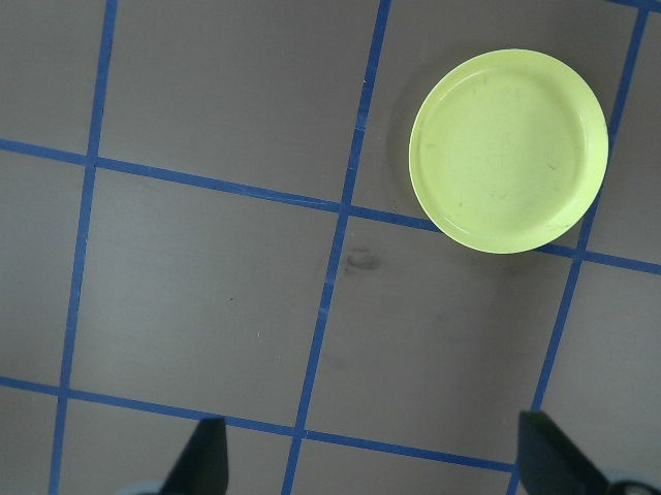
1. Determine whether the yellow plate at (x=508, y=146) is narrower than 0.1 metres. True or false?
false
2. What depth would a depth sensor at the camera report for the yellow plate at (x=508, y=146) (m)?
0.45 metres
